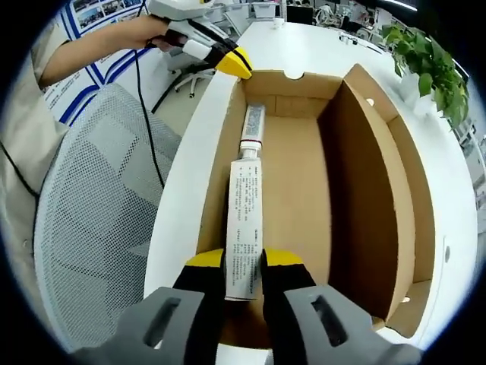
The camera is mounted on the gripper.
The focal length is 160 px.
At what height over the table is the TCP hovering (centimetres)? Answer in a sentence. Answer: The tool tip's height over the table is 5 centimeters.
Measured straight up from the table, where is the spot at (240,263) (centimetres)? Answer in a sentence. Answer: Measured up from the table, the spot at (240,263) is at 7 centimeters.
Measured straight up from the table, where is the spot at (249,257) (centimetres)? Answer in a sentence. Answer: Measured up from the table, the spot at (249,257) is at 7 centimeters.
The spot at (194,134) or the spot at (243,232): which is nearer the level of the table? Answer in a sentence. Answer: The one that's lower is the spot at (194,134).
